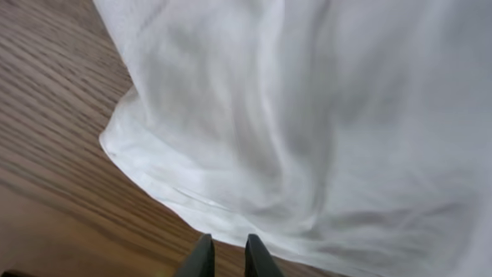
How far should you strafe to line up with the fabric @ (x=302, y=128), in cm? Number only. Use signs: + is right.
+3.9
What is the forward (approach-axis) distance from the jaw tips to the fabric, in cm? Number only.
6.9
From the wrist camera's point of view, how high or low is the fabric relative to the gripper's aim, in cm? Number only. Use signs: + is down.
-1.8
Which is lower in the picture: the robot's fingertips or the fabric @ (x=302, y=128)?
the robot's fingertips
